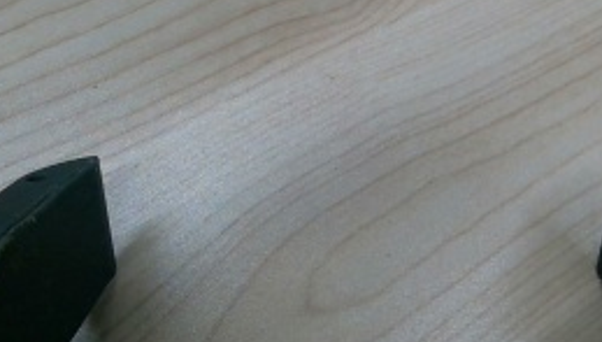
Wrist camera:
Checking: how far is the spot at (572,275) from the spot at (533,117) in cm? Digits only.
2.4
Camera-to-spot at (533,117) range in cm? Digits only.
7.4
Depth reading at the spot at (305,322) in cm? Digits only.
6.3
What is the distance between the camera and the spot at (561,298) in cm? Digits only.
6.4
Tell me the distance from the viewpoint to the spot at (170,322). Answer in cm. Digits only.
6.3
